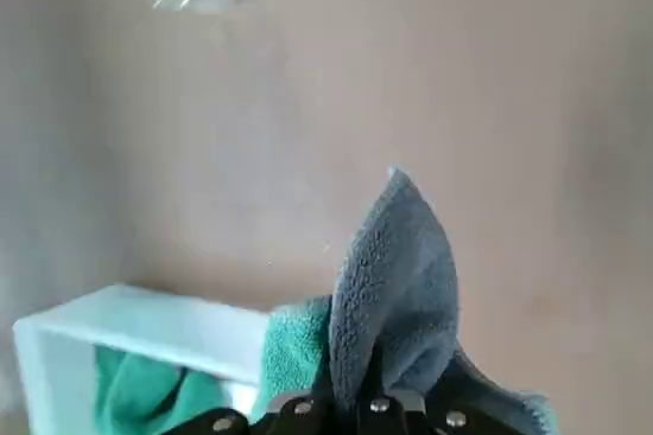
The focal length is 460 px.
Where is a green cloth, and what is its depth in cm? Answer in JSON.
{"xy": [149, 396], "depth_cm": 44.1}
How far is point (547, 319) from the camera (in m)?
0.372
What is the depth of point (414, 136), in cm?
35.6
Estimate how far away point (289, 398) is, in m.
0.112
